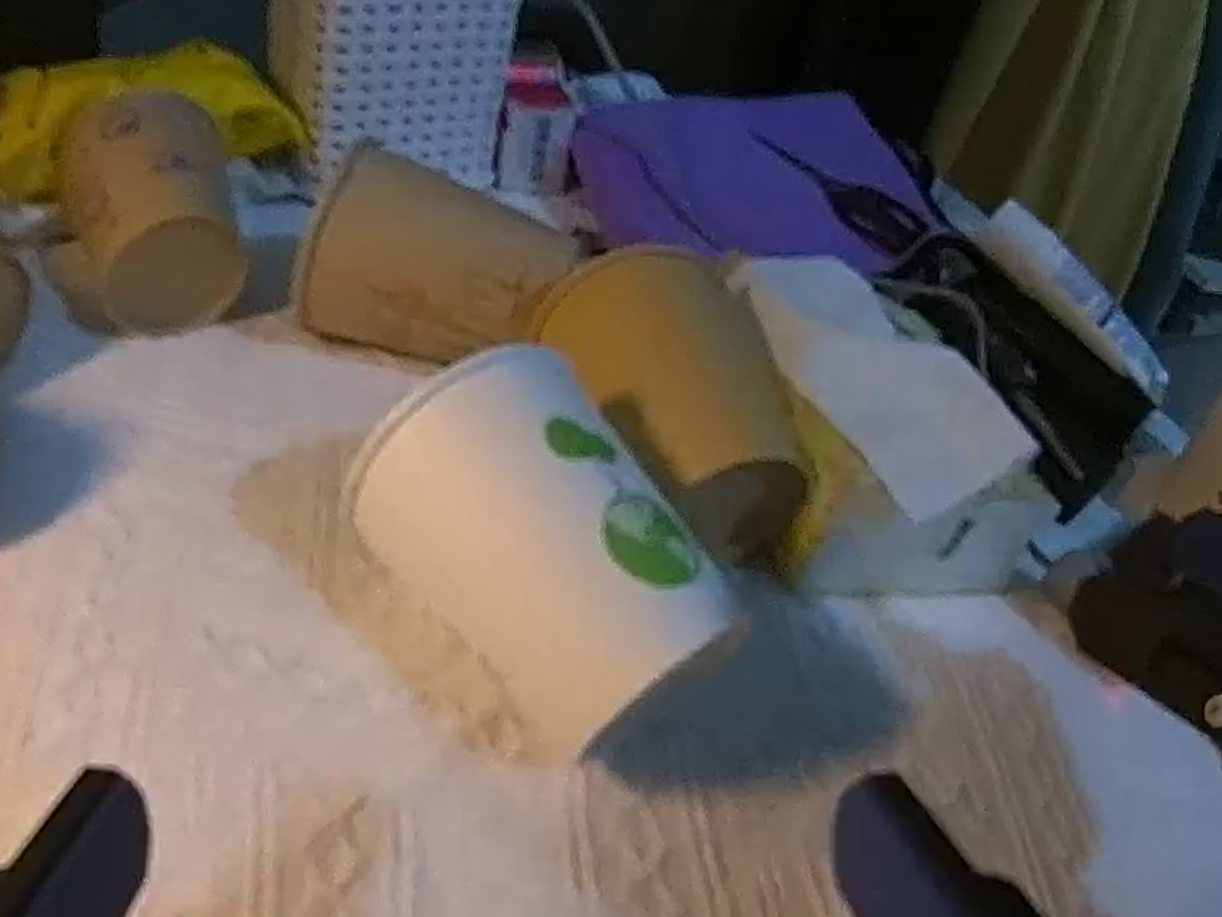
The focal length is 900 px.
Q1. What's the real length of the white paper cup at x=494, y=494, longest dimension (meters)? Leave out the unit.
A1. 0.084

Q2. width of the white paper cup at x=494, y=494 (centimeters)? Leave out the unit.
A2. 5.6

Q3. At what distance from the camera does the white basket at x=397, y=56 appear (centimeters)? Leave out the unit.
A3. 35.2

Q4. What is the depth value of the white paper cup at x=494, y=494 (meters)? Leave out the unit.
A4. 0.193

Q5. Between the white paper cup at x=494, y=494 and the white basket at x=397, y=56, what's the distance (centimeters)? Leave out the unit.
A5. 26.0

